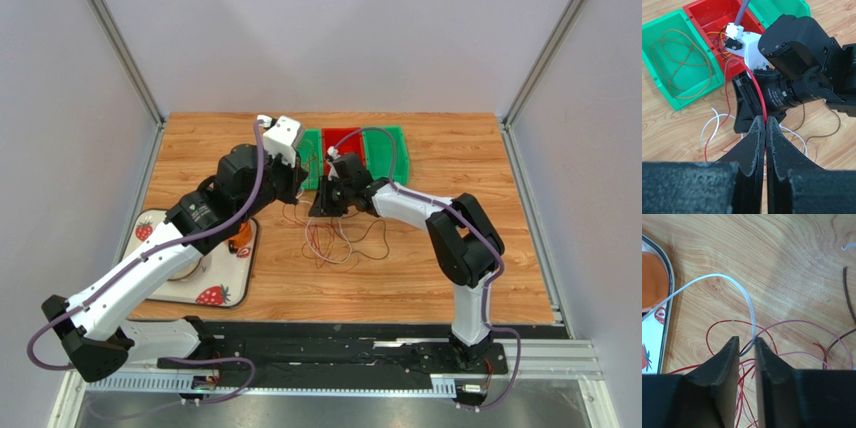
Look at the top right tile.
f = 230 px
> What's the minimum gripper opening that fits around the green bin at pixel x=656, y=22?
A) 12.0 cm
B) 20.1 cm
A) 12.0 cm
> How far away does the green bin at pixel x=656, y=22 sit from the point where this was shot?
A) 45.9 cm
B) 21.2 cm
A) 45.9 cm
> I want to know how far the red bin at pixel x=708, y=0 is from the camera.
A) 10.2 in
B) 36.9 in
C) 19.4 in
C) 19.4 in
